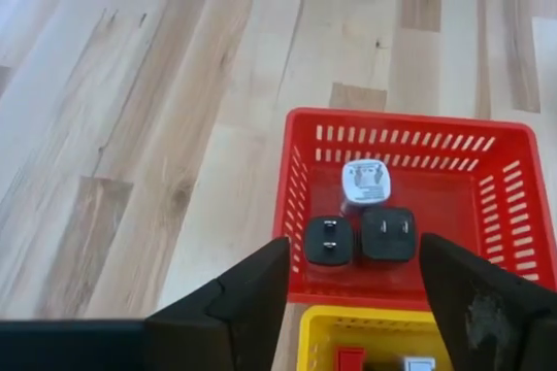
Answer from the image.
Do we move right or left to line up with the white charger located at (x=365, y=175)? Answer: Right
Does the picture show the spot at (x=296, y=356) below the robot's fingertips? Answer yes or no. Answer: Yes
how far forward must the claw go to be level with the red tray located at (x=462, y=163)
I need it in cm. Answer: ~13.6 cm
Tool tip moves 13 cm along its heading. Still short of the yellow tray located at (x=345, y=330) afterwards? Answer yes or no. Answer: No
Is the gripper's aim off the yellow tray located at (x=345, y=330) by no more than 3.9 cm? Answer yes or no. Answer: No
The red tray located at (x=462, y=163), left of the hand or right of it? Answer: Right
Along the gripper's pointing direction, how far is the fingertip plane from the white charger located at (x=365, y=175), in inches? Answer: ~4.2 in
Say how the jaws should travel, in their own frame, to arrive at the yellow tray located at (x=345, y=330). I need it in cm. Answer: 0.1 cm to the left, 8.7 cm down and 5.7 cm forward
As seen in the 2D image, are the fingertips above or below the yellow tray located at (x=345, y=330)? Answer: Above
